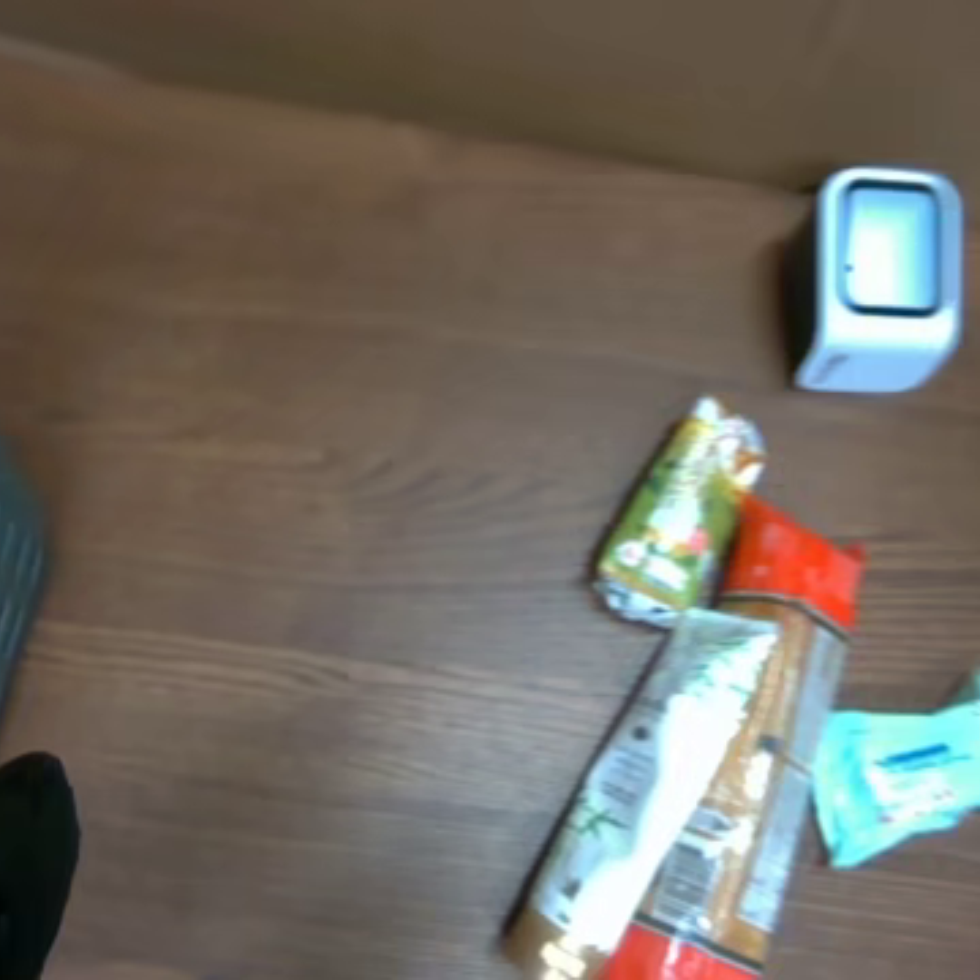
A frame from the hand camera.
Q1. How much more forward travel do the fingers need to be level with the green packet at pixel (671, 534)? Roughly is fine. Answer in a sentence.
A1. The forward distance from the fingertips along the approach axis to the green packet at pixel (671, 534) is 37 centimeters.

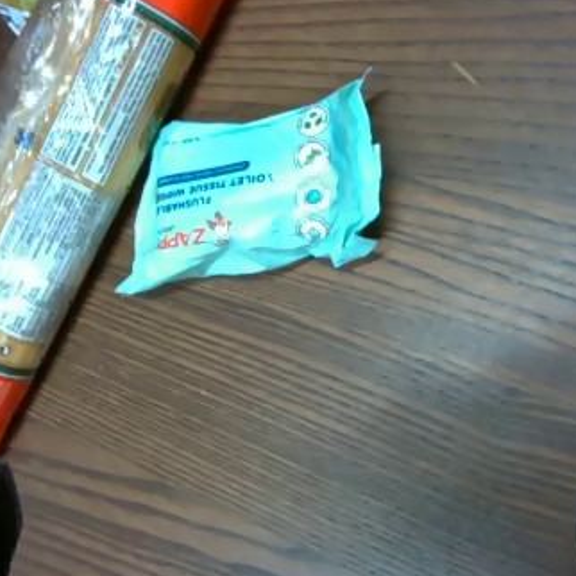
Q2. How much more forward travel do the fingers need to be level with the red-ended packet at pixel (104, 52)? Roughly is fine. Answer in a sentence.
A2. The forward distance from the fingertips along the approach axis to the red-ended packet at pixel (104, 52) is 20 centimeters.

